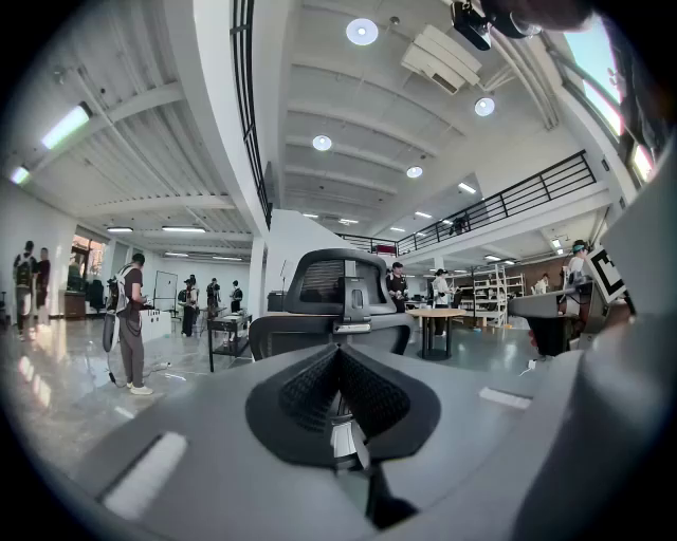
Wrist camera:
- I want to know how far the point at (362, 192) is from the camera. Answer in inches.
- 283.7 inches.
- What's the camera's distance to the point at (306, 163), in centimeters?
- 544.3 centimeters.
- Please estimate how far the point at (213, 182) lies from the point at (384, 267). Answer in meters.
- 2.602 meters.
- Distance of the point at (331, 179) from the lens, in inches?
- 246.4 inches.
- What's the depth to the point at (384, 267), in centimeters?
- 47.4 centimeters.
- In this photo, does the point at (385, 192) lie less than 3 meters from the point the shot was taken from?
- No.
